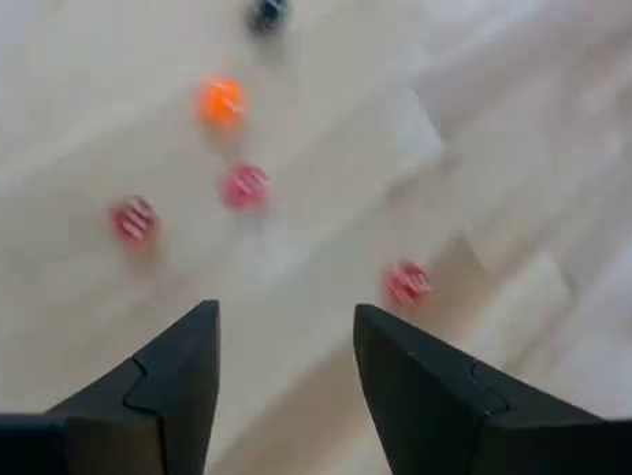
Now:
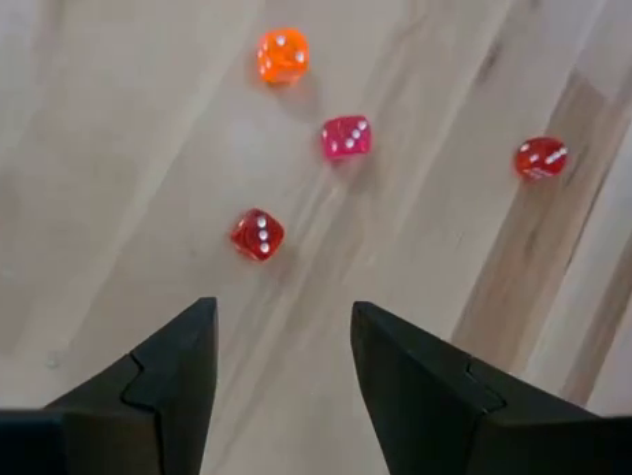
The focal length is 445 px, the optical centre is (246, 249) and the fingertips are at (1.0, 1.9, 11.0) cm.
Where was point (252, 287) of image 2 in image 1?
[109, 270]
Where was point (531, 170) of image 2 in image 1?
[397, 289]
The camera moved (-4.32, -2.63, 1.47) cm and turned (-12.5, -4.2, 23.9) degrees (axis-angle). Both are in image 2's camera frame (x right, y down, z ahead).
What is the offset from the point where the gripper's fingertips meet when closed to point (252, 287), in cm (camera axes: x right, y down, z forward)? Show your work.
Same point in image 1: (109, 270)
Lens distortion: small
With the camera's turn undone = (109, 270) rotated by (12.5, 4.2, -23.9) degrees = (143, 222)
Parallax in x = 143 − 252 = -109 px
Pixels from centre = 143 − 246 = -103 px
Depth = (focal length × move right − pixels from centre × move ahead) / parallax = (445 × (-4.32) − (-103) × 1.47) / (-109) = (-1922.4 − (-151.41)) / (-109) = -1770.99 / (-109) = 16.2 cm
Right of the camera = (x − centre x) × depth / focal length = (252 − 246) × 16.2 / 445 = 0.2 cm
Down from the camera = (y − centre y) × depth / focal length = (287 − 249) × 16.2 / 445 = 1.4 cm
From the fingertips = (right, down, depth) − fingertips = (0.2, 1.4, 16.2) − (1.0, 1.9, 11.0) = (-0.8, -0.5, 5.2) cm
Between the fingers? no
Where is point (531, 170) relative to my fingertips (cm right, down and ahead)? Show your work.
Same point in image 1: (397, 289)
Lens distortion: small
With the camera's turn undone = (397, 289) rotated by (12.5, 4.2, -23.9) degrees = (420, 119)
Parallax in x = 420 − 531 = -111 px
Pixels from centre = 420 − 246 = 174 px
Depth = (focal length × move right − pixels from centre × move ahead) / parallax = (445 × (-4.32) − 174 × 1.47) / (-111) = (-1922.4 − 255.78) / (-111) = -2178.18 / (-111) = 19.6 cm
Right of the camera = (x − centre x) × depth / focal length = (531 − 246) × 19.6 / 445 = 12.6 cm
Down from the camera = (y − centre y) × depth / focal length = (170 − 249) × 19.6 / 445 = -3.5 cm
From the fingertips = (right, down, depth) − fingertips = (12.6, -3.5, 19.6) − (1.0, 1.9, 11.0) = (11.6, -5.4, 8.6) cm
Between the fingers? no
